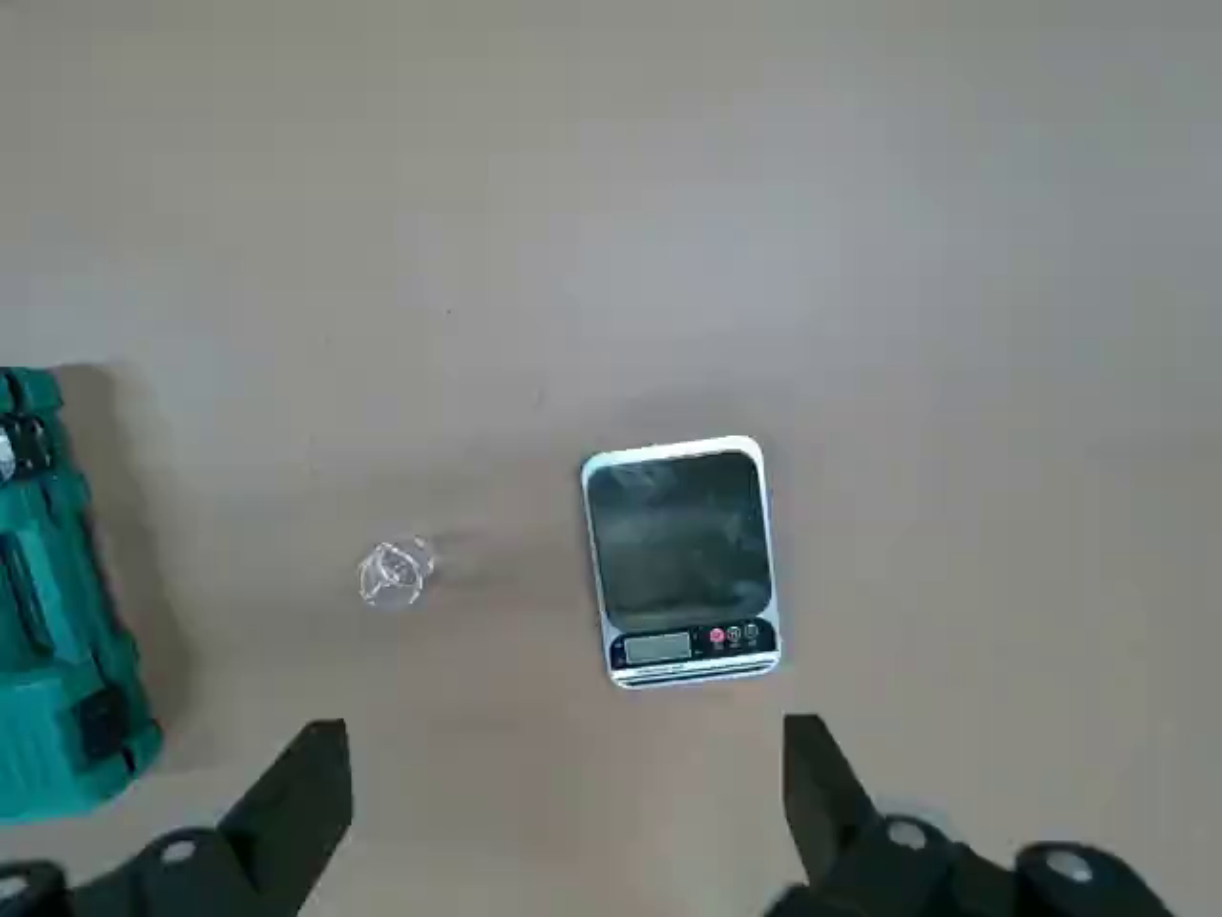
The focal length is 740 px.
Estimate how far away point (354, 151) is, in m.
0.57
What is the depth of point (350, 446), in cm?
60.9
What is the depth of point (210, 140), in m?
0.57
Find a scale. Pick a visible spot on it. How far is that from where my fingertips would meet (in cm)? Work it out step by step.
Where the fingertips would meet: pixel (573, 721), depth ≈ 15.6 cm
Scale: pixel (682, 543), depth ≈ 59.6 cm
Ahead = object depth − fingertip depth = 59.6 − 15.6 = 44.0 cm
Right of the fingertips ≈ 6.4 cm
Down from the fingertips ≈ 1.1 cm
Total distance = √(ahead² + right² + down²) = √(44.0² + 6.4² + 1.1²) = 44.5 cm
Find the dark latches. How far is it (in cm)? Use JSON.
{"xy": [104, 723], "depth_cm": 57.7}
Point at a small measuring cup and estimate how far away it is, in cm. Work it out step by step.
Position in the image: (394, 572)
Edges: (359, 573), (432, 573)
Span in pixels = 432 − 359 = 73 px
True span ≈ 6.1 cm
Distance from the camera = focal length × true span / span in pixels = 740 × 6.1 / 73 = 61.8 cm
